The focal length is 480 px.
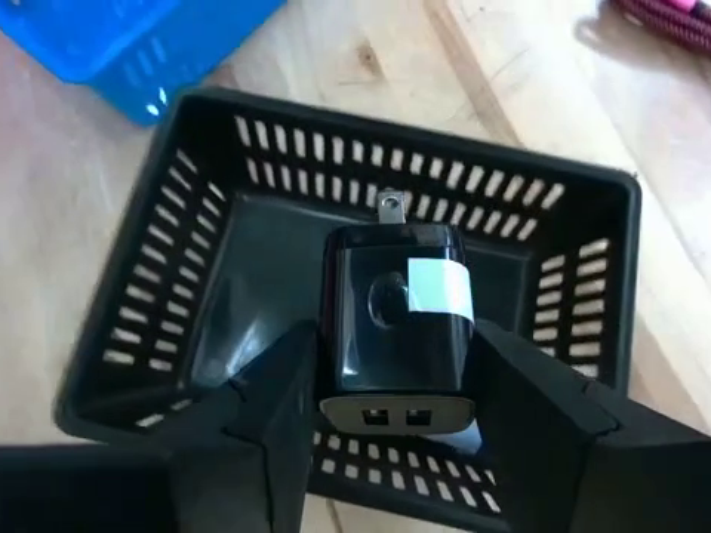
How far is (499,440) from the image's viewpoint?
0.087 metres

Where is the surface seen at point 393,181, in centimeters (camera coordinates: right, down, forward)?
(1.4, -3.1, 17.5)

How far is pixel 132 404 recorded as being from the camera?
0.488 ft

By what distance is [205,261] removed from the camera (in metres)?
0.185

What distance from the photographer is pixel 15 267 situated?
0.197m

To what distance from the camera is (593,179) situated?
152 mm

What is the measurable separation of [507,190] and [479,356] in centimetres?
9.0

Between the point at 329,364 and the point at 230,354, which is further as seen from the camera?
the point at 230,354

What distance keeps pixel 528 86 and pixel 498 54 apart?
2.2cm

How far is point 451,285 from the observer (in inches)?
3.86

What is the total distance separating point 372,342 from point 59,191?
0.177 meters

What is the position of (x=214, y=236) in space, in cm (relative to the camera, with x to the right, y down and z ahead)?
(-5.5, -1.2, 18.8)

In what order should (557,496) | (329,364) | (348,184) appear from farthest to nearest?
(348,184) > (329,364) > (557,496)

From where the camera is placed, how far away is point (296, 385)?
7.5 centimetres

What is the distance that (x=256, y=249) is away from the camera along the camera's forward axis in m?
0.197

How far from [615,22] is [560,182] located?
13.2 centimetres

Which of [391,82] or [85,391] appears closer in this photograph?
[85,391]

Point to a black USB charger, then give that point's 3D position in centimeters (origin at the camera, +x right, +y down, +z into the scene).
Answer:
(397,329), at (0.8, 1.2, 9.6)
